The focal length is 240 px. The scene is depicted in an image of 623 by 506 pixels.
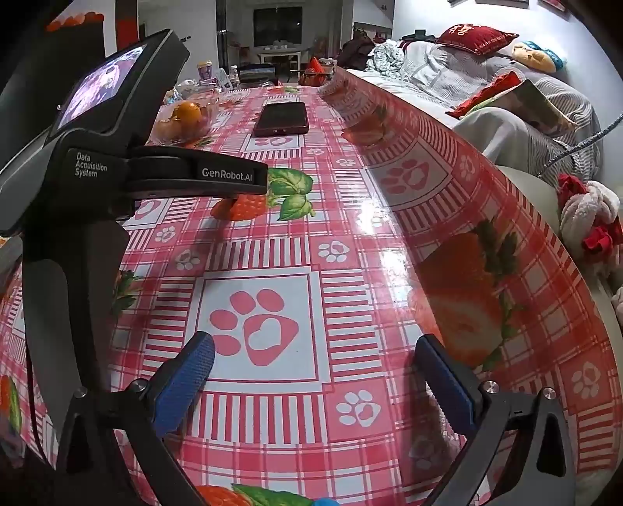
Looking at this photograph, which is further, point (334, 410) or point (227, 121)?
point (227, 121)

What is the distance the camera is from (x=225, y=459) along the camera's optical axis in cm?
7.5

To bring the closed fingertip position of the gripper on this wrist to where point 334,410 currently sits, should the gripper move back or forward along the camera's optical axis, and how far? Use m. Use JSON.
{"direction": "back", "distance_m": 0.036}

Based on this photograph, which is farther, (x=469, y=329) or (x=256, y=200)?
(x=256, y=200)

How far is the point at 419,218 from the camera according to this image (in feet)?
0.533

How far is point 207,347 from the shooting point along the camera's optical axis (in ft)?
0.328

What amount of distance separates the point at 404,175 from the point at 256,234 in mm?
138

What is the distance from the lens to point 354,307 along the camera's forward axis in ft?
0.417

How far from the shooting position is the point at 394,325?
120 mm

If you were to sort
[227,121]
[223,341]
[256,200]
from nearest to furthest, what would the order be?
[223,341] < [256,200] < [227,121]

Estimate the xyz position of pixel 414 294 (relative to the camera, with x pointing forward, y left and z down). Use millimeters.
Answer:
(131, -58, 16)

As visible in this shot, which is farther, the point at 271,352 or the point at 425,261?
the point at 425,261

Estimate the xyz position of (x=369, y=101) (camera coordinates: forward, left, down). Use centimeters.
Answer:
(29.5, -8.4, -25.1)

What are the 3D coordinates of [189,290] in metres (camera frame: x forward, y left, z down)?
(0.132, 0.076, 0.015)

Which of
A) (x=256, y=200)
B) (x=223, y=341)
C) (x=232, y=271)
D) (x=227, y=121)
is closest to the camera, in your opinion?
(x=223, y=341)

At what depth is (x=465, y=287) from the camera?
0.119 m

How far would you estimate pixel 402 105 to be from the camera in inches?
7.82

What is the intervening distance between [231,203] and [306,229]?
7.0cm

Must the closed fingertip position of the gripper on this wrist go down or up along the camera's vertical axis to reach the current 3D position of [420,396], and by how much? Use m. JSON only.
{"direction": "down", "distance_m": 0.026}

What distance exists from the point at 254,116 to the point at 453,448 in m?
0.468

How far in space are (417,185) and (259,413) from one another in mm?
193

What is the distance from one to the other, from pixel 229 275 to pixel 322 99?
18.25 inches

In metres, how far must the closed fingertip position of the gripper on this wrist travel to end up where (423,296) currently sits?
0.066

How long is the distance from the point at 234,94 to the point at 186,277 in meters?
0.593

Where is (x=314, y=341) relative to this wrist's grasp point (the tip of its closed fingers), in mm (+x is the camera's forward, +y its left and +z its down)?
(-14, 1, 1)

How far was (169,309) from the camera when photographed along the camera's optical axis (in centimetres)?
12.3

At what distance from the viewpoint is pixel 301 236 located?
0.161 metres
